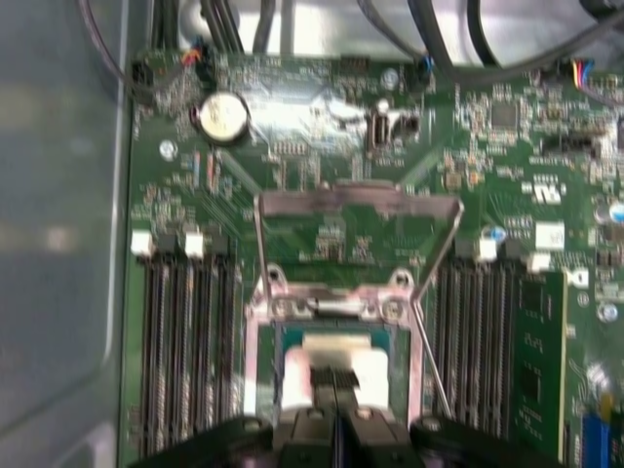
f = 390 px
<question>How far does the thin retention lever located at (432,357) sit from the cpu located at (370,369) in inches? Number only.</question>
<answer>1.1</answer>
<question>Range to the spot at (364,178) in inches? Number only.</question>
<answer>6.8</answer>
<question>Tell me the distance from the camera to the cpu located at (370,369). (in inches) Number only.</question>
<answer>6.3</answer>
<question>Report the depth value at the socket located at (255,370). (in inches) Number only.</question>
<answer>6.5</answer>
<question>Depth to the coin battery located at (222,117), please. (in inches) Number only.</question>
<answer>6.4</answer>
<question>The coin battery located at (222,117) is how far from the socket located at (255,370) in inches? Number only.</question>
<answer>4.3</answer>
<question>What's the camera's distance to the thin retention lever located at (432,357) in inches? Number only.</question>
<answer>6.5</answer>
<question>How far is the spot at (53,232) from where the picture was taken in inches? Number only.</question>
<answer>4.8</answer>
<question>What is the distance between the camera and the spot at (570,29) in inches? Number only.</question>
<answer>7.4</answer>
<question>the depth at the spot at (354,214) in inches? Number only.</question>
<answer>6.7</answer>
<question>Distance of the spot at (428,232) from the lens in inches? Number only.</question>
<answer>6.7</answer>
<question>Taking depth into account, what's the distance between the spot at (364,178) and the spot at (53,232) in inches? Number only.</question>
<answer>4.7</answer>
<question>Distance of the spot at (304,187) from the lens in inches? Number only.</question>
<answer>6.7</answer>
